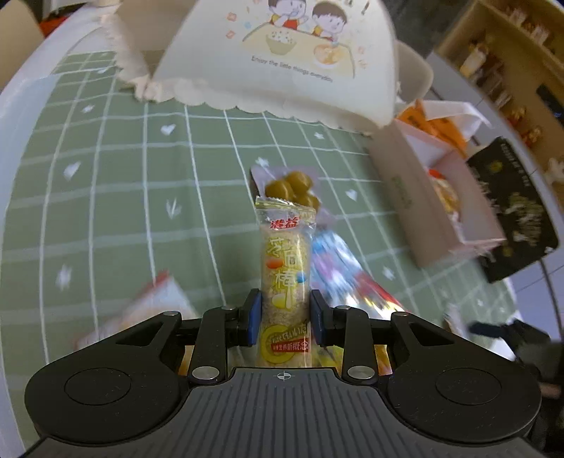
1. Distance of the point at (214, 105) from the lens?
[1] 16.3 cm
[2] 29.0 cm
[2] 29.0 cm
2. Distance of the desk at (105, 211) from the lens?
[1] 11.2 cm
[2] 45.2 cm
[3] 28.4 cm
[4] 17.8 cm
[4] 17.8 cm
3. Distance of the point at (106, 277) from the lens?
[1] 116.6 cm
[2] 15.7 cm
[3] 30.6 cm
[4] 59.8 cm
[2] 15.7 cm
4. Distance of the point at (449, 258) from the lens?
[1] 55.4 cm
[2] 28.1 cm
[2] 28.1 cm
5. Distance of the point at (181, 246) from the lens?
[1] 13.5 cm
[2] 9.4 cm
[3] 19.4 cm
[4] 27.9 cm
[3] 19.4 cm
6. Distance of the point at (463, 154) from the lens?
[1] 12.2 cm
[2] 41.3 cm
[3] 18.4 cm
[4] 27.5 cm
[2] 41.3 cm
